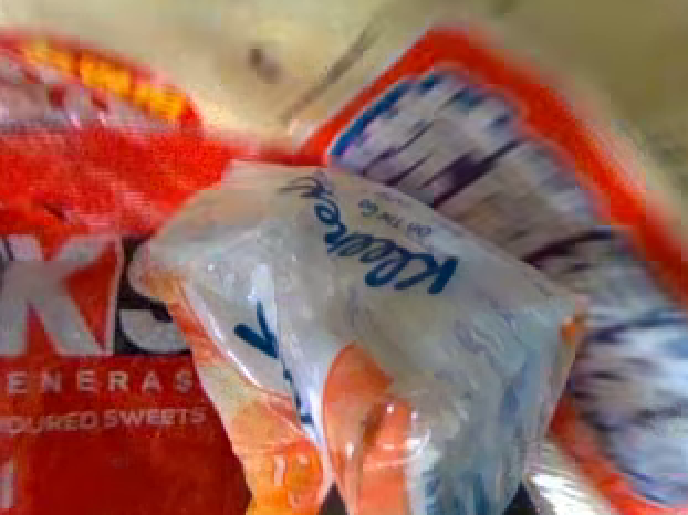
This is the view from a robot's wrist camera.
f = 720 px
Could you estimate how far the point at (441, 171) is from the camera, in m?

0.094 m

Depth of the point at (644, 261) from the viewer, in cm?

9.0 cm

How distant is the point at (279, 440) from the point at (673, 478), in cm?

5.7 cm

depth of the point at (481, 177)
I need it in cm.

9.3 cm

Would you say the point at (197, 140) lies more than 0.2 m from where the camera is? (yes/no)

No

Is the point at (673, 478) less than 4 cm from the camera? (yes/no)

No

